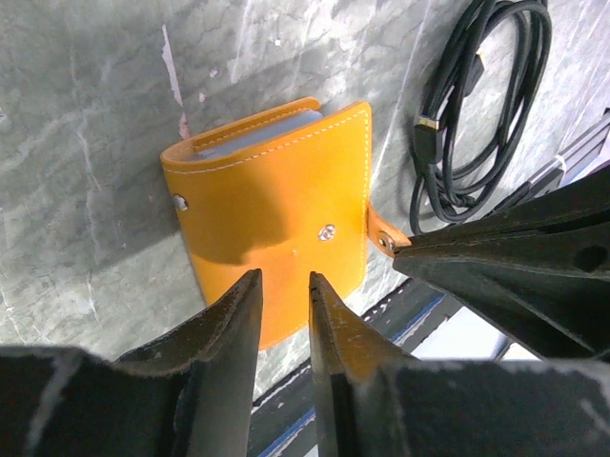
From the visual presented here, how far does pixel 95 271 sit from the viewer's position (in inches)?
5.65

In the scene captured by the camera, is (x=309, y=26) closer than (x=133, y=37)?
No

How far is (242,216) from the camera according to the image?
0.146 metres

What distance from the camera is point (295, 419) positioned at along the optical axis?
310 mm

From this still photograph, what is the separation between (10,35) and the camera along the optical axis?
3.91 inches

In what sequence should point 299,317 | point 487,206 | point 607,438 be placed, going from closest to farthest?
1. point 607,438
2. point 299,317
3. point 487,206

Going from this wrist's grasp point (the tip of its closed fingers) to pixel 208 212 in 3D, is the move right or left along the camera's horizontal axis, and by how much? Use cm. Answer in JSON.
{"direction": "left", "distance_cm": 2.6}

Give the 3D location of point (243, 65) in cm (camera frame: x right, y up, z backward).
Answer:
(-2.2, 5.8, -14.7)

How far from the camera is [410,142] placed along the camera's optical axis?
248mm

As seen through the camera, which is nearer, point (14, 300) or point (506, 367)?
point (506, 367)

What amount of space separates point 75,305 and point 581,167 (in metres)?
0.663

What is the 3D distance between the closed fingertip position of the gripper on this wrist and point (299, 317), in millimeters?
52

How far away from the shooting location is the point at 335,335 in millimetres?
87

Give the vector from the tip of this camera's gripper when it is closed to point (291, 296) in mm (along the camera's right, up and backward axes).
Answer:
(1, -12, -34)

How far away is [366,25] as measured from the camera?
0.180m

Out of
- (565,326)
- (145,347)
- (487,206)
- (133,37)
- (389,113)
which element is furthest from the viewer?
(487,206)

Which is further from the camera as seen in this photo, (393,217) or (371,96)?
(393,217)

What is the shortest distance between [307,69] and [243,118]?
3.5 cm

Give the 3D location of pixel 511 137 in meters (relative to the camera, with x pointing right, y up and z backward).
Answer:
(0.162, 0.071, -0.323)

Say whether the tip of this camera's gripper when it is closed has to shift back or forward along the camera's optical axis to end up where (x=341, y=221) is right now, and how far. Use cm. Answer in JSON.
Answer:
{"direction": "forward", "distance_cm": 2.8}

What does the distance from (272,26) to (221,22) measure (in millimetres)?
21

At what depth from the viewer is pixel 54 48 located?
0.107 meters

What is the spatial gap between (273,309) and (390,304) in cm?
18.1

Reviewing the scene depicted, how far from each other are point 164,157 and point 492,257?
11.8 centimetres

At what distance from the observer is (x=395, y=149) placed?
0.239 m

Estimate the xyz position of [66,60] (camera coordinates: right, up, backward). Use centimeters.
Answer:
(-6.4, 4.5, -10.9)

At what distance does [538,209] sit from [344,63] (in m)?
0.100
